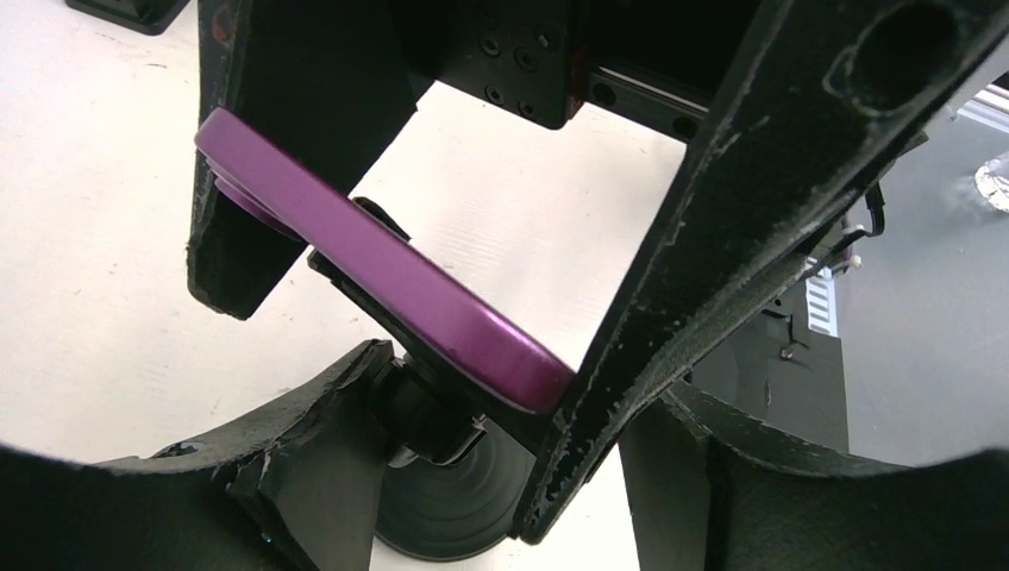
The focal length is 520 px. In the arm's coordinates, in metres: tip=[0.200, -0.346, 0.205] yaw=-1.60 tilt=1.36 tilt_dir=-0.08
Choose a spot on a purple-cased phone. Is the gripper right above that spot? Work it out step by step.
Purple-cased phone: at (264, 181)
Spot straight below the gripper: (506, 355)
Error right in the picture ≈ -0.053 m
Error up in the picture ≈ -0.005 m (measured in the arm's xy plane; from this camera angle, the point appears above the landing spot)
Picture right, in the arm's axes = (cos(yaw), sin(yaw)) = (cos(-1.60), sin(-1.60)) = (-0.029, -1.000)
Picture up, in the arm's axes = (-sin(yaw), cos(yaw)) = (1.000, -0.029)
Move = error right × picture right + error up × picture up = -0.053 × (-0.029, -1.000) + (-0.005) × (1.000, -0.029) = (-0.003, 0.053) m
Target = tip + move = (0.200, -0.346) + (-0.003, 0.053) = (0.197, -0.293) m
Length of the move = √((-0.003)² + 0.053²) = 0.053 m
Lined up (within 0.02 m)? 0.053 ≥ 0.02, so no
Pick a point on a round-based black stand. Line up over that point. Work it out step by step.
Round-based black stand: at (446, 506)
Spot straight below the gripper: (506, 355)
Error right in the picture ≈ 0.008 m (measured in the arm's xy plane; from this camera angle, the point appears left of the landing spot)
Error up in the picture ≈ -0.026 m
Picture right, in the arm's axes = (cos(yaw), sin(yaw)) = (cos(-1.60), sin(-1.60)) = (-0.029, -1.000)
Picture up, in the arm's axes = (-sin(yaw), cos(yaw)) = (1.000, -0.029)
Move = error right × picture right + error up × picture up = 0.008 × (-0.029, -1.000) + (-0.026) × (1.000, -0.029) = (-0.026, -0.007) m
Target = tip + move = (0.200, -0.346) + (-0.026, -0.007) = (0.174, -0.353) m
Length of the move = √((-0.026)² + (-0.007)²) = 0.027 m
Lined up already (within 0.02 m)? 0.027 ≥ 0.02, so no
